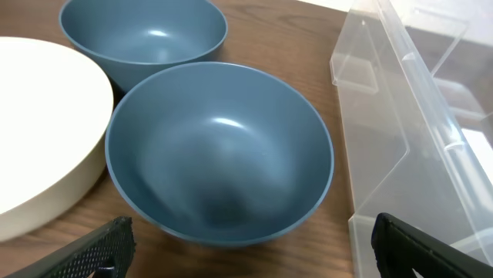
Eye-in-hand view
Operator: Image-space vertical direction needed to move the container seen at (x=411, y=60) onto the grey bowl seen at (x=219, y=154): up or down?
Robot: down
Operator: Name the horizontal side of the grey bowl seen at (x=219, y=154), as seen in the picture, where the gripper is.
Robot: right
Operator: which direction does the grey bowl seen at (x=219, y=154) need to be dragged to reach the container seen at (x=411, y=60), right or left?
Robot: right
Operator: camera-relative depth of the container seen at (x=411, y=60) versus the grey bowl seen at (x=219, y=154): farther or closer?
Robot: closer
